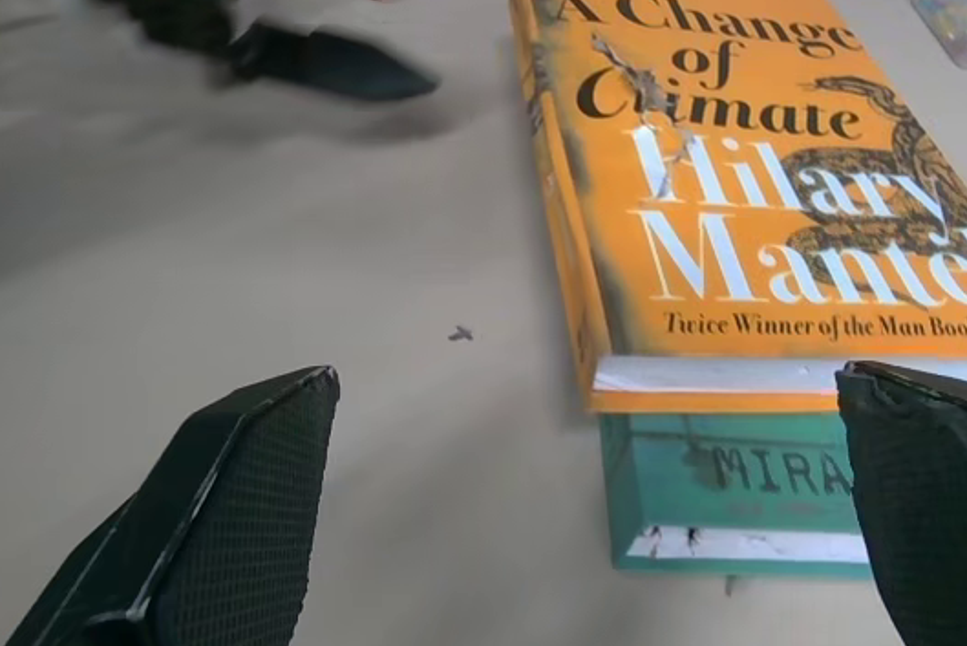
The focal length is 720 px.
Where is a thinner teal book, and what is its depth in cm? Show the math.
Pixel: (733, 495)
Edge pixels: (734, 416), (734, 573)
Span in pixels = 573 − 416 = 157 px
Actual span ≈ 4.6 cm
Depth = focal length × actual span ÷ span in pixels = 720 × 4.6 ÷ 157 = 21.1 cm
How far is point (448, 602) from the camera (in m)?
0.193
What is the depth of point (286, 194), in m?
0.281
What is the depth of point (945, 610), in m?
0.073
